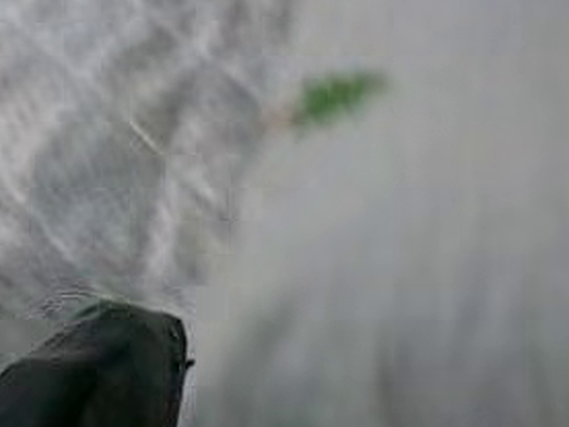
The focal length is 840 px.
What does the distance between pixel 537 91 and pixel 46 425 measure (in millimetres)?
290

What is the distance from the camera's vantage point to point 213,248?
1.603 feet

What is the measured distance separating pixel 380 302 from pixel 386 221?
32 millimetres

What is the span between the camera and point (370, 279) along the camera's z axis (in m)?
0.296

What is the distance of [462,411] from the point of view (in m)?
0.277

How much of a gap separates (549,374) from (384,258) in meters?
0.070

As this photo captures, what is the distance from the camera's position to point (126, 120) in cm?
58.5

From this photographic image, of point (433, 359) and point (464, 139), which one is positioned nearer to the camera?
point (433, 359)

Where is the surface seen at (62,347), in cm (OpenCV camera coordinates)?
(-2.1, 1.3, 8.2)

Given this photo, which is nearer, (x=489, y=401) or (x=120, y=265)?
(x=489, y=401)

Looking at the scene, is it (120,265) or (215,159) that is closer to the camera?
(120,265)

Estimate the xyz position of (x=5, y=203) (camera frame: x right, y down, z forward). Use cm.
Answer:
(-15.8, -0.5, 50.8)

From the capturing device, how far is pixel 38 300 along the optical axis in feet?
1.468

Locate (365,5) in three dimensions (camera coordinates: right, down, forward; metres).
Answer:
(0.044, -0.108, 0.447)

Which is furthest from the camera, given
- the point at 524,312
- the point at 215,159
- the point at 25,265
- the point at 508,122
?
the point at 215,159

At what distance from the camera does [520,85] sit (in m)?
0.331

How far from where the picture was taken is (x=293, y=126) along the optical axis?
0.392m

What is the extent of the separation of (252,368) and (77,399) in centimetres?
23.7

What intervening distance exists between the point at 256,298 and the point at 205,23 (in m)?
0.425

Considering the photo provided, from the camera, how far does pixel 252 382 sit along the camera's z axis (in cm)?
30.6

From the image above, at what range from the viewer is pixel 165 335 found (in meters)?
0.098

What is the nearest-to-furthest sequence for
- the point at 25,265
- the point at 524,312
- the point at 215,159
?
the point at 524,312 < the point at 25,265 < the point at 215,159

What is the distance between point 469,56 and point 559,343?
14.4 cm
